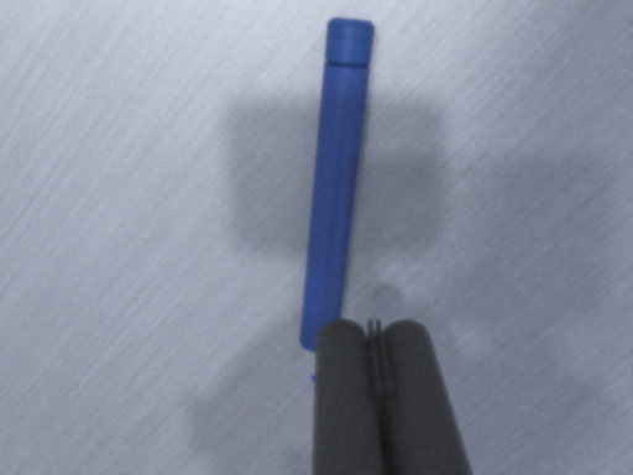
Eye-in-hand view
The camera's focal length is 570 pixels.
Q1. Measure the straight-line distance from the spot at 586,234 to the pen at 335,173.
A1. 6.8 cm.

Q2. From where this photo was taken, how far away is the pen at 335,173?
A2. 13.0 cm.

Q3. Relative to the camera, is the spot at 25,381 nearer than the spot at 464,198? True or false?
A3. False.

Q4. Depth-wise, which is further back, the spot at 624,105 or the spot at 563,397?
A4. The spot at 563,397.

Q5. Distance of the spot at 221,222 from the lens?
A5. 14.6 cm.

Q6. What is the depth value of the spot at 470,170?
A6. 14.0 cm.

Q7. In this picture, how far from the camera is the spot at 586,234?
A7. 14.6 cm.

